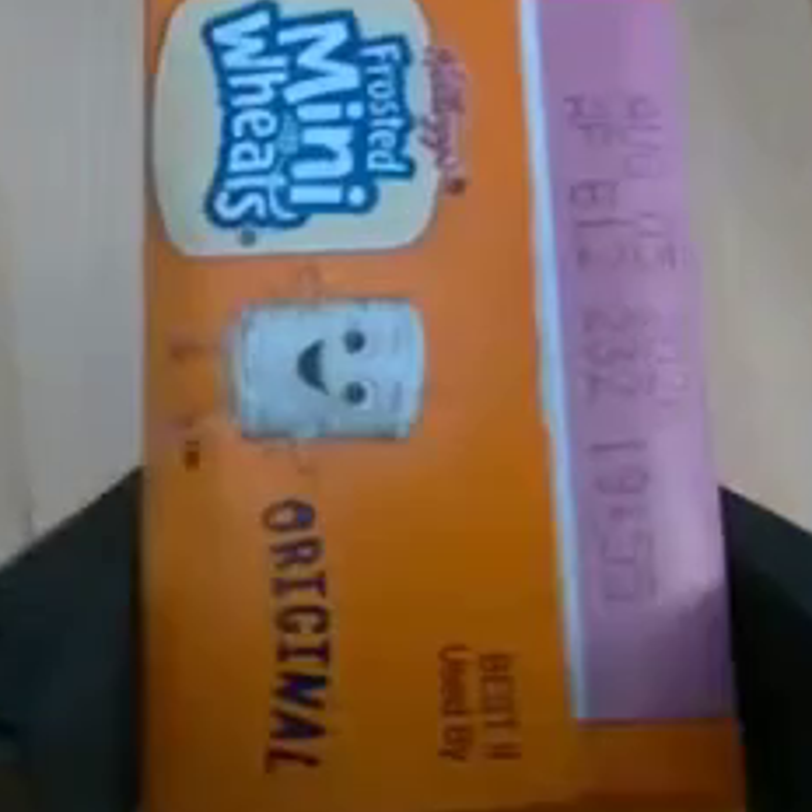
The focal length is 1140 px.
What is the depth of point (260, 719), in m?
0.075
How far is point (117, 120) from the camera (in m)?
0.222
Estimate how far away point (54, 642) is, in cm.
6.8
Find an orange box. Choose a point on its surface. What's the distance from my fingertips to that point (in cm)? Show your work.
Where the fingertips would meet: pixel (431, 508), depth ≈ 10.9 cm
Orange box: pixel (442, 659), depth ≈ 7.5 cm
Forward = object depth - fingertip depth = 7.5 - 10.9 = -3.4 cm
Right of the fingertips ≈ -0.3 cm
Down from the fingertips ≈ 0.4 cm
Total distance = √(forward² + right² + down²) = √((-3.4)² + (-0.3)² + 0.4²) = 3.4 cm
